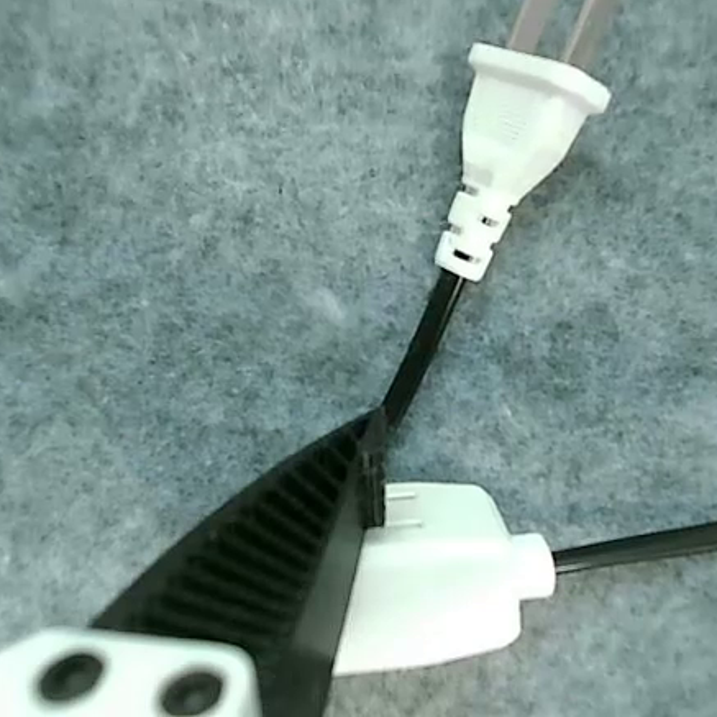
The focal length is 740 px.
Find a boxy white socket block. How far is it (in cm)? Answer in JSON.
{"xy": [443, 581], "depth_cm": 11.3}
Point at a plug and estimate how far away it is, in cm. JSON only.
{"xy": [530, 102], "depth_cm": 12.1}
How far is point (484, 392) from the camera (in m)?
0.139
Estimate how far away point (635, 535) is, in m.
0.138
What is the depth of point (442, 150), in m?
0.137
